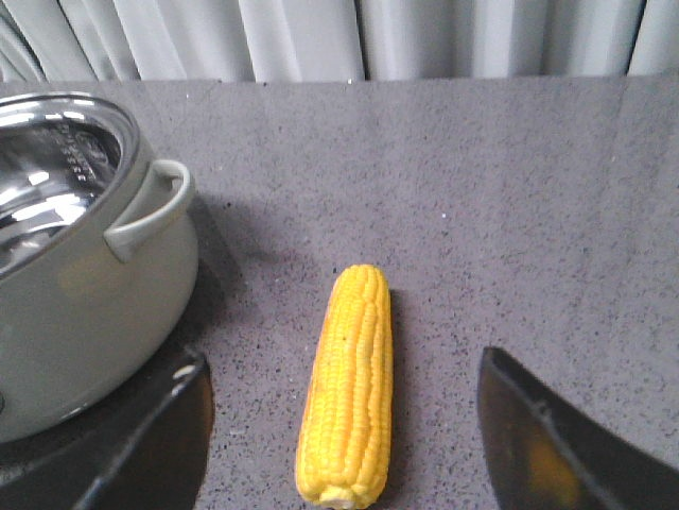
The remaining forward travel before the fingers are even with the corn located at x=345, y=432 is 117 millimetres.
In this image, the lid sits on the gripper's left.
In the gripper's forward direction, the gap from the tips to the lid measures 324 millimetres.
